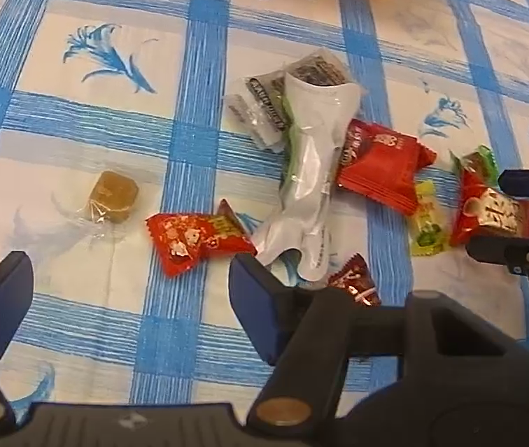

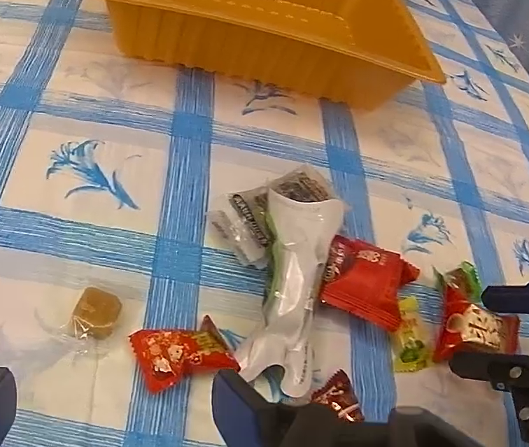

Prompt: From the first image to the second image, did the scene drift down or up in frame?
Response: Down.

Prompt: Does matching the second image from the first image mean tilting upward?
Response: Yes.

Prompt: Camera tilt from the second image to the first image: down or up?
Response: Down.

